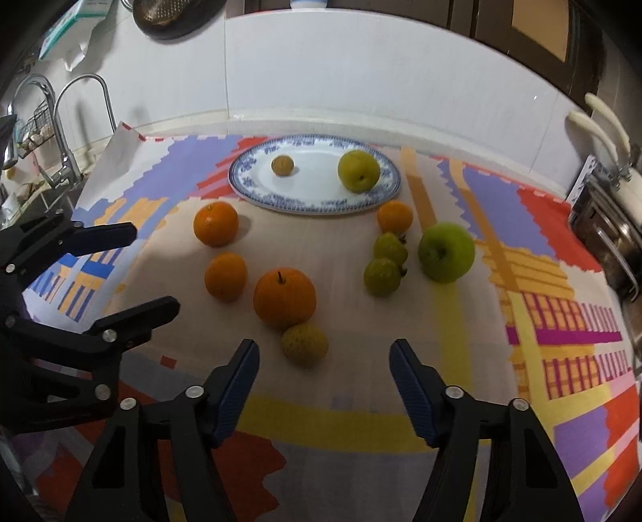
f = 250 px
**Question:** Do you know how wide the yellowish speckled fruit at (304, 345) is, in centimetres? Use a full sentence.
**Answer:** The width across the yellowish speckled fruit at (304, 345) works out to 2.6 cm.

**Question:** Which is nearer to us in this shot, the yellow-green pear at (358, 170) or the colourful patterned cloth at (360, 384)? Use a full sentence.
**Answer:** Of the two, the yellow-green pear at (358, 170) and the colourful patterned cloth at (360, 384), the one nearest the camera is the colourful patterned cloth.

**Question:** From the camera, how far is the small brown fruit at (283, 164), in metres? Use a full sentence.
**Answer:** In this image, the depth of the small brown fruit at (283, 164) is roughly 0.275 m.

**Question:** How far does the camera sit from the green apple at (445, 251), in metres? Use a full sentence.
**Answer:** Looking through the camera, the green apple at (445, 251) is about 0.174 m away.

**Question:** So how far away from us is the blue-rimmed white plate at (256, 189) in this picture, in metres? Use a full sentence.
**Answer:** The camera sees the blue-rimmed white plate at (256, 189) at a depth of 0.255 m.

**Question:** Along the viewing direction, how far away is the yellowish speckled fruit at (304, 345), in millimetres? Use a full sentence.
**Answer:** The yellowish speckled fruit at (304, 345) lies at roughly 138 mm from the camera.

